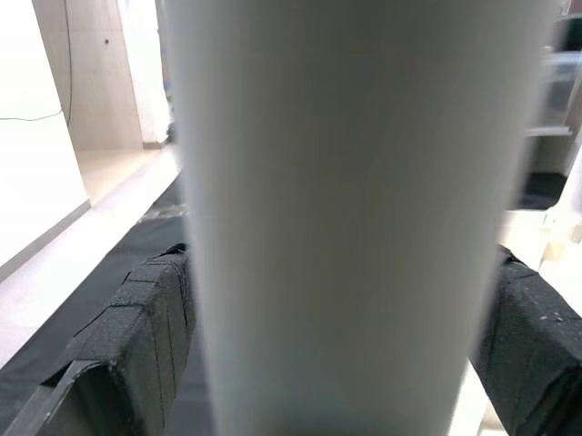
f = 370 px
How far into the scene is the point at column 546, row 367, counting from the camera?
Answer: 0.062 metres.
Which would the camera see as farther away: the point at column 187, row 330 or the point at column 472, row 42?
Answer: The point at column 187, row 330.
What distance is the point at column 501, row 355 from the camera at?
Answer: 0.074 metres.
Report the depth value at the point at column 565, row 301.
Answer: 0.069 metres.
